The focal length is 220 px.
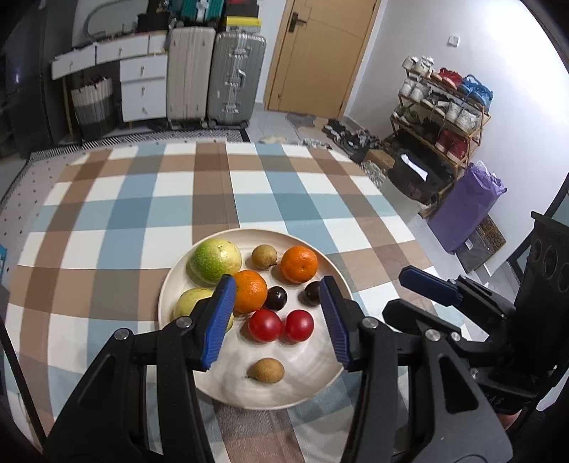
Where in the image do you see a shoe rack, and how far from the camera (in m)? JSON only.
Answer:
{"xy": [441, 118], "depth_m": 0.953}

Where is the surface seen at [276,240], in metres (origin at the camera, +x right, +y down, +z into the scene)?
(-0.002, 0.022, 0.266)

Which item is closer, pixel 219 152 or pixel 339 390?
pixel 339 390

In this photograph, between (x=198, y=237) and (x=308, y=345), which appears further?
(x=198, y=237)

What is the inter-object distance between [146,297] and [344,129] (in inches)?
79.57

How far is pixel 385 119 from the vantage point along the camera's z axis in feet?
5.69

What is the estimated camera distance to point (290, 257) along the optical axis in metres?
0.23

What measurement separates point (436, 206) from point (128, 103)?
7.351 ft

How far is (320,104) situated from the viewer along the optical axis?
2084 mm

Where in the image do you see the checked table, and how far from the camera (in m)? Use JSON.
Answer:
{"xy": [198, 199], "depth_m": 0.314}

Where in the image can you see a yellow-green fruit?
[190,303]

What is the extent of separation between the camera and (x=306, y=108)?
2.09 m

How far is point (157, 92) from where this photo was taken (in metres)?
1.14

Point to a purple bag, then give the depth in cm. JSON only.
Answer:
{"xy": [466, 213], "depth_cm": 93.0}

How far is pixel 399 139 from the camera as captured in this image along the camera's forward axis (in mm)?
1432

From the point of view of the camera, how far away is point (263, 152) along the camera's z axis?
45.0 centimetres

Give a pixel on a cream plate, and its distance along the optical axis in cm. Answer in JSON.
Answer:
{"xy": [306, 377], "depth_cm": 16.9}

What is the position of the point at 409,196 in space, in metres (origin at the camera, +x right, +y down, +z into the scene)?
(0.551, -0.112, 0.800)

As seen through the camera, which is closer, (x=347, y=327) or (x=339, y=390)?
(x=347, y=327)

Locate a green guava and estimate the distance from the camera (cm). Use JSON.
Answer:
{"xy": [214, 261], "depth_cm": 19.5}

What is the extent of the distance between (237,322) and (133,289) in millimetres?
122

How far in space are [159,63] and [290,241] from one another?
150.8 centimetres

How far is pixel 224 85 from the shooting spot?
49.26 inches
